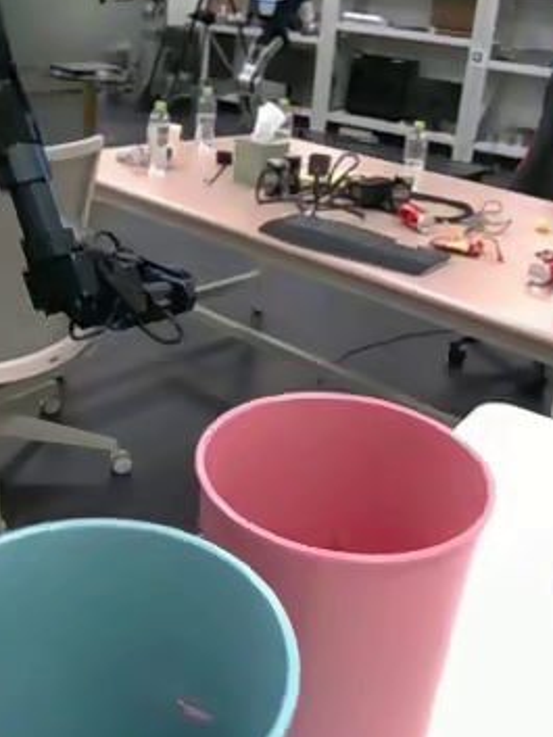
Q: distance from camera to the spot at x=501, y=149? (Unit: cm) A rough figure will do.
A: 688 centimetres
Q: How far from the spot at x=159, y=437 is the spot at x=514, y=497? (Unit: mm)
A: 1805 millimetres
